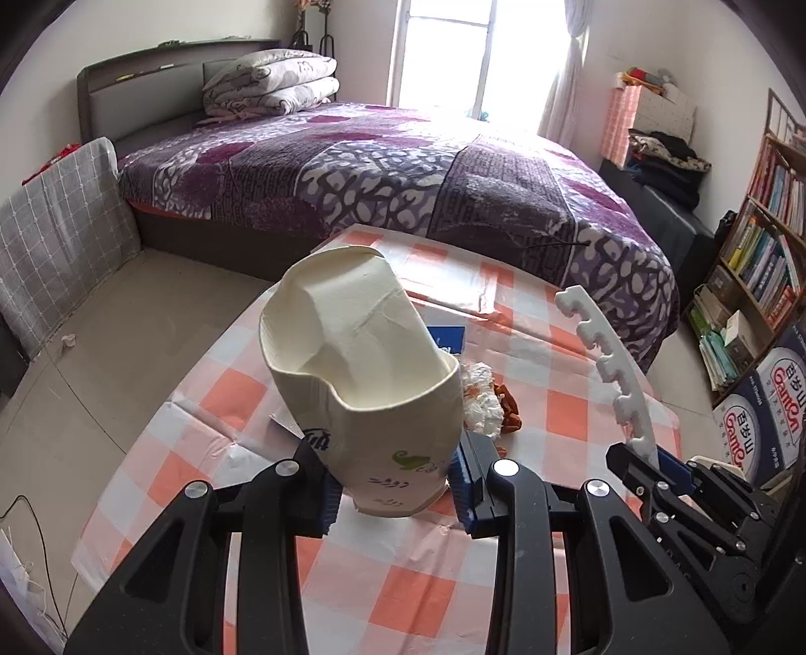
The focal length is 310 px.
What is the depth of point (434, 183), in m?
0.515
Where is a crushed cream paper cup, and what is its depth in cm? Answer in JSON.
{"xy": [363, 373], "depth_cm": 6.8}
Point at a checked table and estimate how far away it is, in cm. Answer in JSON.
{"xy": [403, 595], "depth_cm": 17.5}
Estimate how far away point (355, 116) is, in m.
1.109
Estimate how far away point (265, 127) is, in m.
0.945
